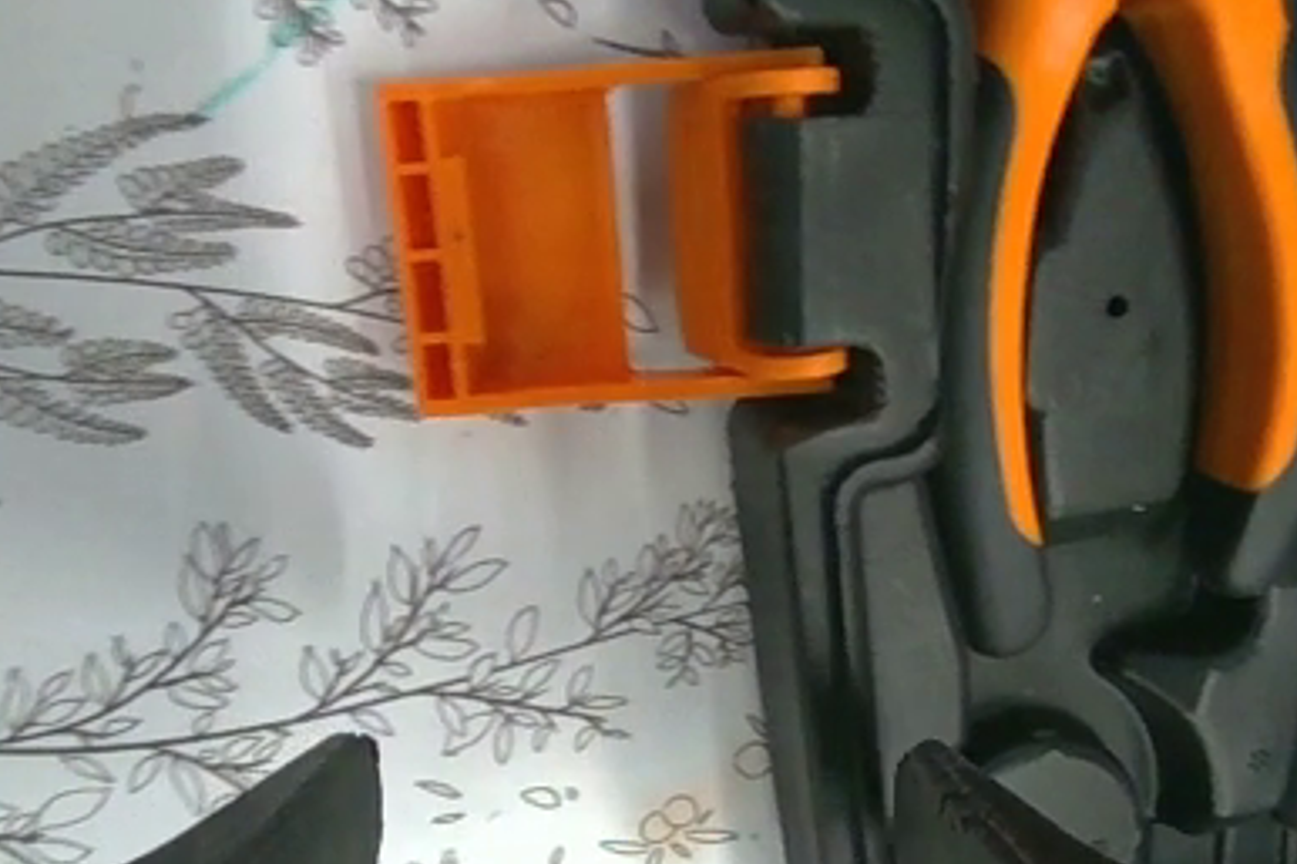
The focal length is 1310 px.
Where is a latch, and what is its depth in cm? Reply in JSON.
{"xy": [556, 237], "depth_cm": 14.7}
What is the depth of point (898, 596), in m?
0.155
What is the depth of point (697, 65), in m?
0.135
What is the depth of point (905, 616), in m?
0.156
